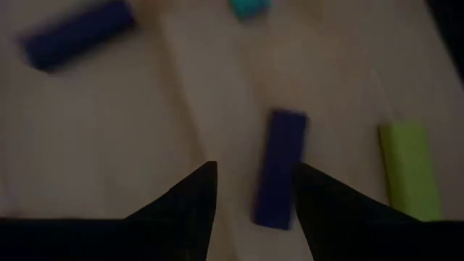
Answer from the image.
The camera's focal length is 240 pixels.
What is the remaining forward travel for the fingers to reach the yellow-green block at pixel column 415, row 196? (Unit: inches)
1.2 in
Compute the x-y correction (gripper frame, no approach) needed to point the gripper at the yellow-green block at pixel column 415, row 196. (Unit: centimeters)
right by 10.7 cm / down by 3.5 cm
